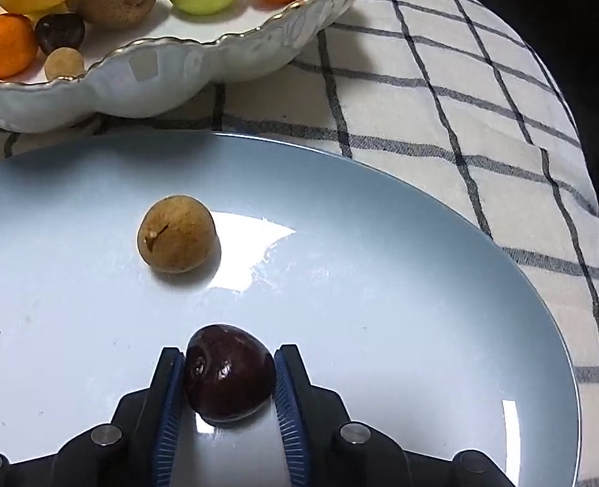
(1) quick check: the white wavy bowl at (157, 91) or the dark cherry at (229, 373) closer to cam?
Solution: Going with the dark cherry.
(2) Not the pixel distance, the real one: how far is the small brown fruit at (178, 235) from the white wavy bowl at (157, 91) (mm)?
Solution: Somewhere around 54 mm.
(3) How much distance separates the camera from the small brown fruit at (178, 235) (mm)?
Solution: That's 125 mm.
